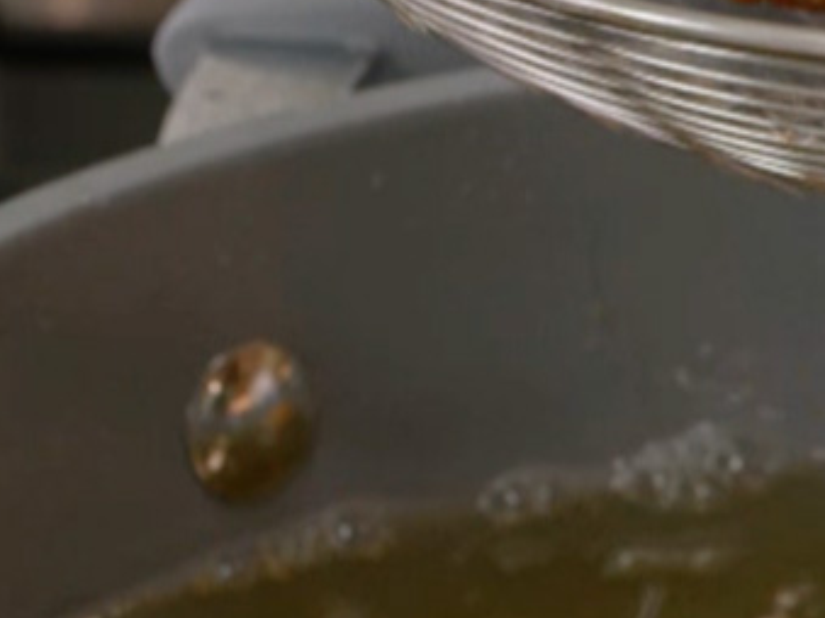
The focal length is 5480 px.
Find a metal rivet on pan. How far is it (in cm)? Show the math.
Location: (249, 422)
Opposite edges: (232, 497), (268, 341)
Size in pixels = sqrt((268 - 232)**2 + (497 - 341)**2) = 160 px
Actual size ~ 1.6 cm
Distance from the camera = focal length * actual size / size in pixels = 5480 * 1.6 / 160 = 54.8 cm
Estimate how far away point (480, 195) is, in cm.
55.1
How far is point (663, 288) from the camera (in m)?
0.562
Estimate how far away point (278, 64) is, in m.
0.573
